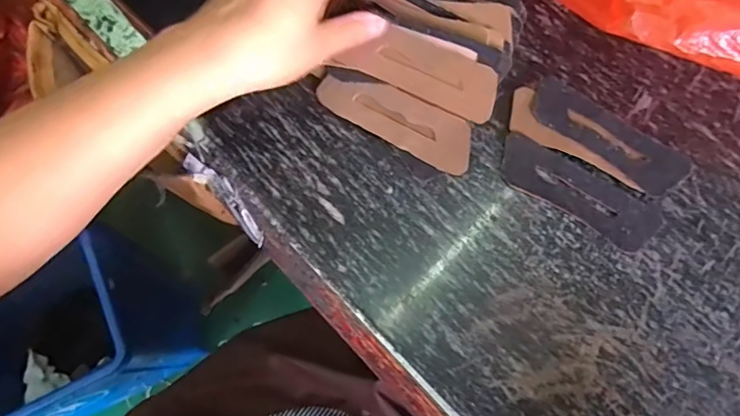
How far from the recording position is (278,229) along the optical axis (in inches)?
14.82

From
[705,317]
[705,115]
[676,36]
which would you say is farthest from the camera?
[705,115]

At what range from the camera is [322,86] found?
0.379 meters

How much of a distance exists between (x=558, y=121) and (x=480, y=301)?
146mm

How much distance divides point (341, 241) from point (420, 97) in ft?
0.385

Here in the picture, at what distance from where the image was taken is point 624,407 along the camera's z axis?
0.323m

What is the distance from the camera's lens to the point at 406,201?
1.192 feet

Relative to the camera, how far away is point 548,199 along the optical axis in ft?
1.192

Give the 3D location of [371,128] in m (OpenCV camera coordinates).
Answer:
(0.001, -0.059, 0.373)

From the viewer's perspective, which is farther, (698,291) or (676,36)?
(698,291)

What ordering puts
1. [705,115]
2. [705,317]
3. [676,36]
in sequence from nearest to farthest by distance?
[676,36], [705,317], [705,115]

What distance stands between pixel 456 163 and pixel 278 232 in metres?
0.141

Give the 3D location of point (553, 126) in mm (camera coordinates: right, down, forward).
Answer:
(136, -61, 369)

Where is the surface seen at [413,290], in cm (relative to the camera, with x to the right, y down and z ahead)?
(3.0, 5.6, 34.5)

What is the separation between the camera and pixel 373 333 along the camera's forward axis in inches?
13.96

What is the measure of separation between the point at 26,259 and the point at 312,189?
17.4 cm

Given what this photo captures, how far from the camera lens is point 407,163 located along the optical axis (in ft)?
1.213

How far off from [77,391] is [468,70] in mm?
591

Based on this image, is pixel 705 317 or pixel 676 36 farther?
pixel 705 317

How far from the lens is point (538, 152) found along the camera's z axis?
0.373m

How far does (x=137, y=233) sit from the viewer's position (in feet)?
2.812

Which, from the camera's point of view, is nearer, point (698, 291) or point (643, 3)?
point (643, 3)

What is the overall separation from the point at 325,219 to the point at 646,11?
24.7 centimetres
